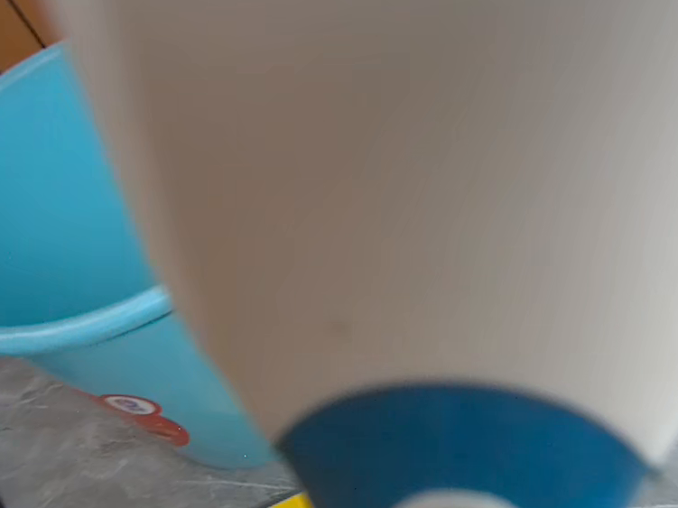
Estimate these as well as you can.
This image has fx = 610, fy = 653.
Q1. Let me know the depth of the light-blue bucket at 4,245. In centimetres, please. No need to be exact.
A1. About 36 centimetres.

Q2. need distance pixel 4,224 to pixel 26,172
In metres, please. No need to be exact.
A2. It's about 0.03 metres.

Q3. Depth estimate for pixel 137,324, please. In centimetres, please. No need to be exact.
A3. Approximately 24 centimetres.

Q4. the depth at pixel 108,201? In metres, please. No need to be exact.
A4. I'd estimate 0.41 metres.

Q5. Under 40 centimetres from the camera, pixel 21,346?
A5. Yep

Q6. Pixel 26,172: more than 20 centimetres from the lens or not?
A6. Yep

